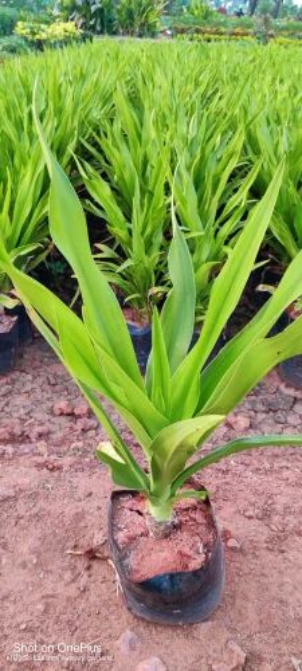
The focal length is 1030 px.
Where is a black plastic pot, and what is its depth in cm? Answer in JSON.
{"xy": [172, 585], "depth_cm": 137.1}
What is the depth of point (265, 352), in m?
1.249
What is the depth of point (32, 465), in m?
1.793
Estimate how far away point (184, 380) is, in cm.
132.6
